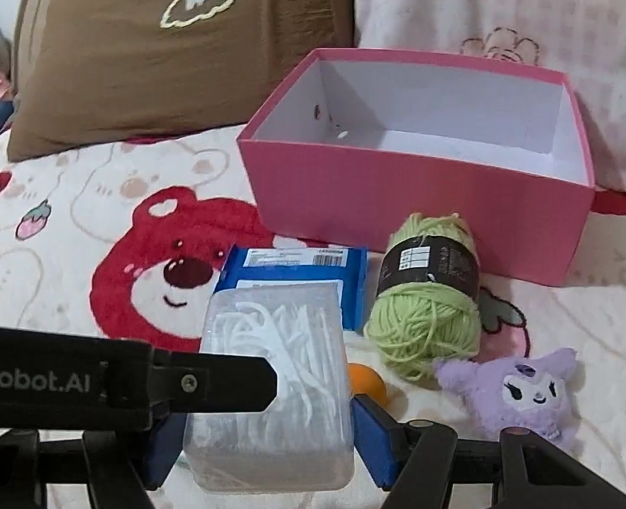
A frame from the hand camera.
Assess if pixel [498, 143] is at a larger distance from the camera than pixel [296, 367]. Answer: yes
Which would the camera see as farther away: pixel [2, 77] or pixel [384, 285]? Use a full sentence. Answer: Between pixel [2, 77] and pixel [384, 285], the one lying at greater depth is pixel [2, 77].
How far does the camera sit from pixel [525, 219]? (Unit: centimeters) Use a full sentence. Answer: In camera coordinates, pixel [525, 219] has a depth of 30.3 cm.
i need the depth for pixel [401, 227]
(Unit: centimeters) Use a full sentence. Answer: Pixel [401, 227] has a depth from the camera of 33.5 cm.
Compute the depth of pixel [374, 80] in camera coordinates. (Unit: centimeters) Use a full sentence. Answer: From the viewpoint of this photo, pixel [374, 80] is 48.2 cm away.
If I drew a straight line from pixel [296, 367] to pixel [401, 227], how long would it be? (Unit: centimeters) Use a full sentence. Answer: Taking depth into account, pixel [296, 367] and pixel [401, 227] are 21.4 cm apart.
